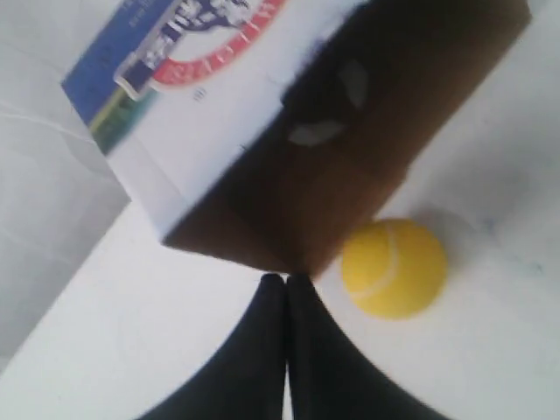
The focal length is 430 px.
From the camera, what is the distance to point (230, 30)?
0.25 meters

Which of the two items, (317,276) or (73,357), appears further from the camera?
(73,357)

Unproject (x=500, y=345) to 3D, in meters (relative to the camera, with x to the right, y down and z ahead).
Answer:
(0.119, 0.083, 0.234)

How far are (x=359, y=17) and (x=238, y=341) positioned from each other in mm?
168

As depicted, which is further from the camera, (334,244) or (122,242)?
(122,242)

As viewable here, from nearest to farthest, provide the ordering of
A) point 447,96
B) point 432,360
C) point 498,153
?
point 432,360
point 498,153
point 447,96

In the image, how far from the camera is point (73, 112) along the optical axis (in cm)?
45.9

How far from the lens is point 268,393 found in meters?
0.07

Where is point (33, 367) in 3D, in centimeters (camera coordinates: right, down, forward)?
(-26.0, 18.8, 46.1)

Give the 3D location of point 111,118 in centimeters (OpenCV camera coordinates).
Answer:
(-11.2, -4.8, 28.8)

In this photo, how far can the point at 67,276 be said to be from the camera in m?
0.57

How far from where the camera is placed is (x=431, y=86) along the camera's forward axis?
31.2 centimetres

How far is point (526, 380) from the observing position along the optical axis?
0.22 metres

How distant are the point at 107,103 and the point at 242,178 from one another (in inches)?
5.75

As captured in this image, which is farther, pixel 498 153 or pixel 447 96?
pixel 447 96

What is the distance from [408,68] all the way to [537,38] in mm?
84

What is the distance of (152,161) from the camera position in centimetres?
24.1

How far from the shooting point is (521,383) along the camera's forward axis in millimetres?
222

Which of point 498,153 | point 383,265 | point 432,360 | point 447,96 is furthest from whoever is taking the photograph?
point 447,96

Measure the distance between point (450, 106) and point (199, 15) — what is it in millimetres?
179

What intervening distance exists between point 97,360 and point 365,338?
270mm

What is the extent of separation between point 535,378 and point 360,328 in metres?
0.10

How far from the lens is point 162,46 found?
287mm
